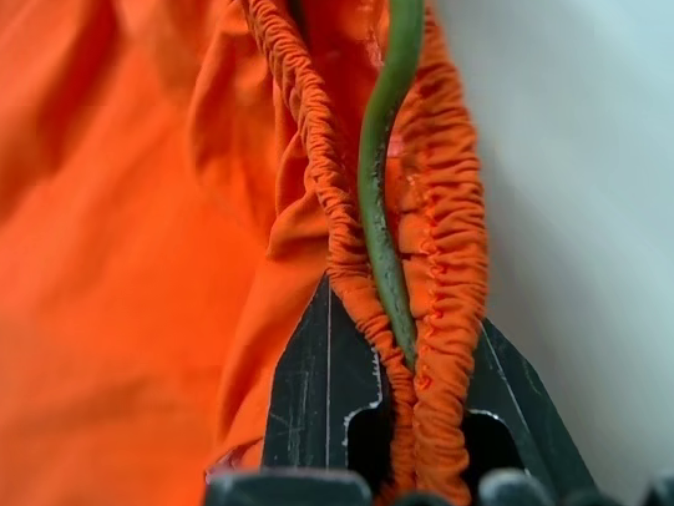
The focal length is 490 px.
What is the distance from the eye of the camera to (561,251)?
0.512 ft

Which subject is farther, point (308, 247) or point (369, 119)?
point (308, 247)

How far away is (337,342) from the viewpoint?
0.066 metres

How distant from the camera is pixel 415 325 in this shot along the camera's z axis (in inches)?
2.62

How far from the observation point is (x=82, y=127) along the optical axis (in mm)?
165

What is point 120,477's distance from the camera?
0.141 m

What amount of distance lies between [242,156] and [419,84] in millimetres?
80

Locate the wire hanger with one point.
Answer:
[373, 171]

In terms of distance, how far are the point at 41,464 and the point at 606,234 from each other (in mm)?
187

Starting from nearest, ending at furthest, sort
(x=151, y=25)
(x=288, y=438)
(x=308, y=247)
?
(x=288, y=438) → (x=308, y=247) → (x=151, y=25)

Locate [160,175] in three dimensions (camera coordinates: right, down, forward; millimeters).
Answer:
(-54, -24, 152)

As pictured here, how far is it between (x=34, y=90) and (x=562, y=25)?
189 mm

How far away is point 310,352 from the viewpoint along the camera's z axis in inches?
2.61

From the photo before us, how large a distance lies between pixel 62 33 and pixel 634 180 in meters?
0.198

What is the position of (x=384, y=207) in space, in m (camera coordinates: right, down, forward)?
(0.007, -0.007, 0.070)

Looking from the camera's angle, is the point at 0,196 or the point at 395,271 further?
the point at 0,196

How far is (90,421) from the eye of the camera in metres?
0.145

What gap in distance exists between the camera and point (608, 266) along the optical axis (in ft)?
0.501
